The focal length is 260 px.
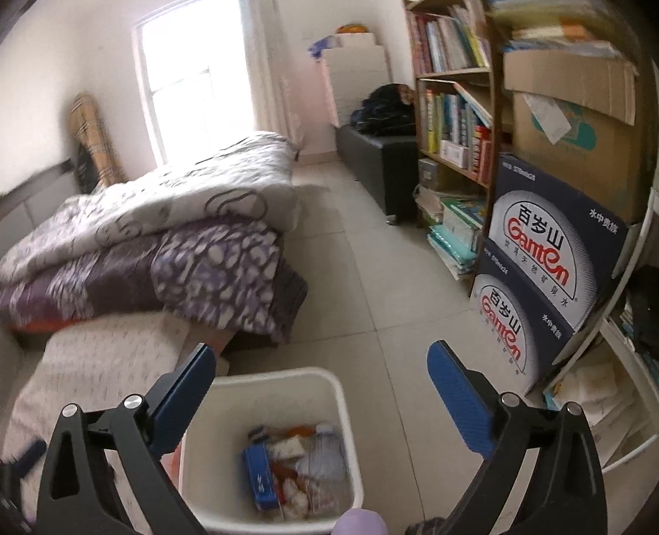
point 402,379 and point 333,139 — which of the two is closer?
point 402,379

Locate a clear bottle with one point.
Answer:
(323, 455)

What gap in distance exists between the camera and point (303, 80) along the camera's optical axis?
74.01 inches

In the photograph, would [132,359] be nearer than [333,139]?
Yes

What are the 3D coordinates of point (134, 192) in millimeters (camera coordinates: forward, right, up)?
(1074, -1028, 404)

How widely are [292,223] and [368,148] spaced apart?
71.3 cm

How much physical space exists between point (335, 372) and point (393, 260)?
50.6cm

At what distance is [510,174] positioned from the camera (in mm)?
463

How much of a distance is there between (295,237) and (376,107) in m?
0.84

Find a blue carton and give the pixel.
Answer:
(259, 477)

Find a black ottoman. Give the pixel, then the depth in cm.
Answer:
(382, 161), 98.4 cm

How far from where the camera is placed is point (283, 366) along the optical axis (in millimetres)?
656

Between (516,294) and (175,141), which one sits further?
(175,141)

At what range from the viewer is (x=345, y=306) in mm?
812

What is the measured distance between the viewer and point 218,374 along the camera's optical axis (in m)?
0.53

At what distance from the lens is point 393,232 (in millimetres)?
1139

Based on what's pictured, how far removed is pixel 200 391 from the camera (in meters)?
0.08

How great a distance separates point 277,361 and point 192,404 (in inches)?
24.98

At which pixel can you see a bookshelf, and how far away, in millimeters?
[455,118], 691 millimeters

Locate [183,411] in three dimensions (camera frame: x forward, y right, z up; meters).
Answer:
(0.070, -0.049, -0.049)

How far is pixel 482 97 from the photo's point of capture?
1.718ft
